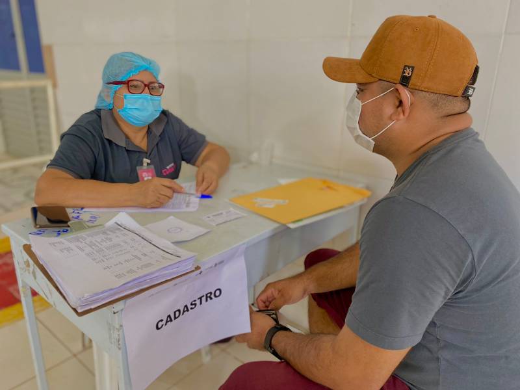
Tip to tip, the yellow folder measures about 34.1 centimeters.
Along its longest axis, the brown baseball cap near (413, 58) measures 25.4 centimeters.
